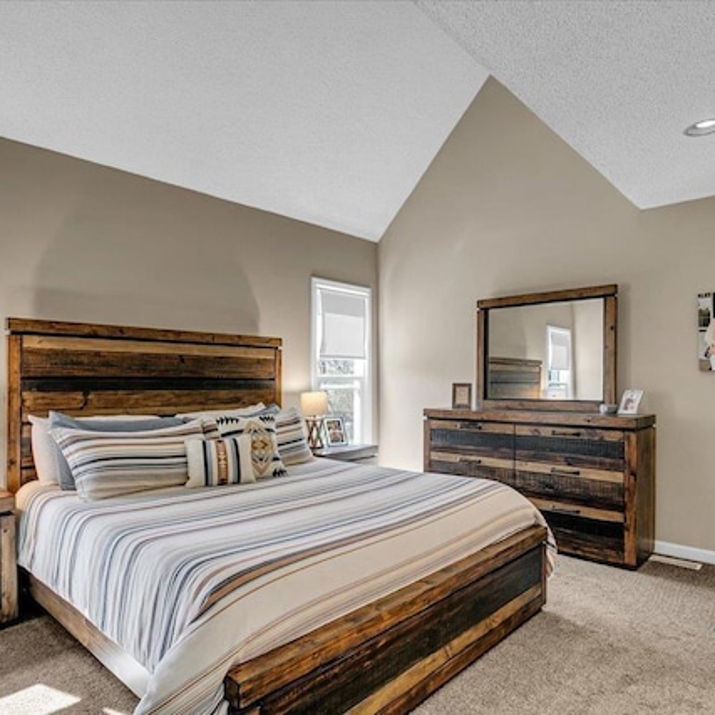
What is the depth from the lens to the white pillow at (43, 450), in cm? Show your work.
Edge pixels: (40, 416), (48, 485)
True span across the line of sight ≈ 37.9 cm
Span in the image = √((48 − 40)² + (485 − 416)²) = 69 px
Focal length ≈ 580 px
Distance from the camera = focal length × true span ÷ span in the image = 580 × 37.9 ÷ 69 = 318.6 cm
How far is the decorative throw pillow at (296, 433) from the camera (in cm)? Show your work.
Edge pixels: (283, 409), (298, 464)
True span across the line of sight ≈ 37.3 cm
Span in the image = √((298 − 283)² + (464 − 409)²) = 57 px
Distance from the camera = focal length × true span ÷ span in the image = 580 × 37.3 ÷ 57 = 379.5 cm
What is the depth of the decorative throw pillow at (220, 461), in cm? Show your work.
Edge pixels: (186, 461), (252, 461)
True span across the line of sight ≈ 35.3 cm
Span in the image = 252 − 186 = 66 px
Distance from the camera = focal length × true span ÷ span in the image = 580 × 35.3 ÷ 66 = 310.2 cm
